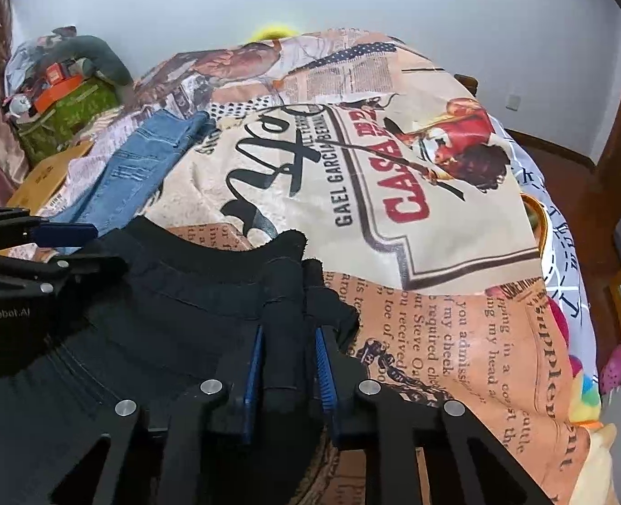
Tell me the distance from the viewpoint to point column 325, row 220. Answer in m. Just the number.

0.207

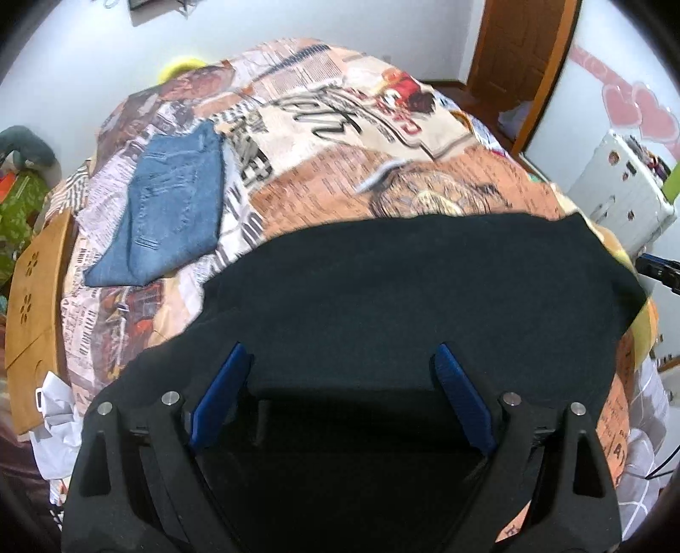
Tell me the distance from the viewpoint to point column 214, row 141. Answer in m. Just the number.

0.360

